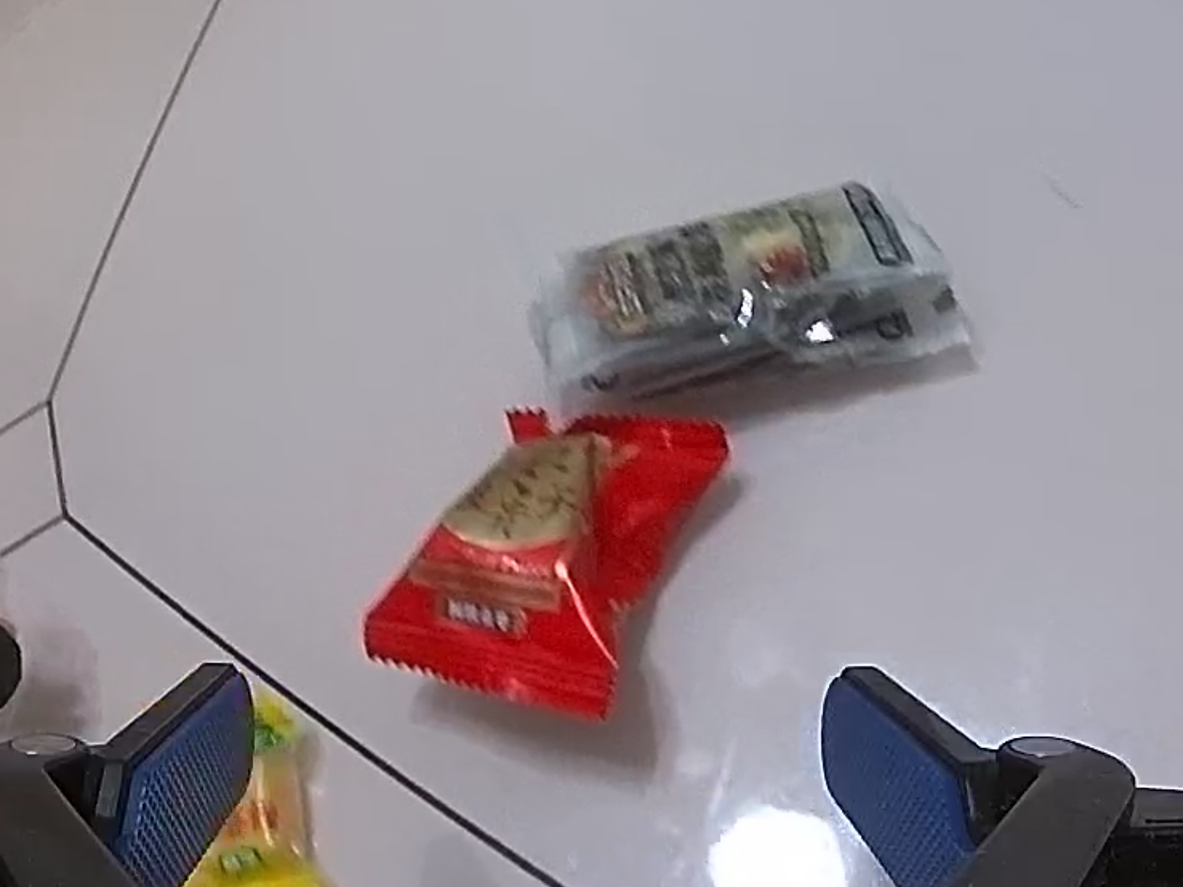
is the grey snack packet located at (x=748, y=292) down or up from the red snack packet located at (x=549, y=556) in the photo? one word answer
Up
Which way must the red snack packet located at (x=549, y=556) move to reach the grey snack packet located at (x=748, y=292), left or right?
Right
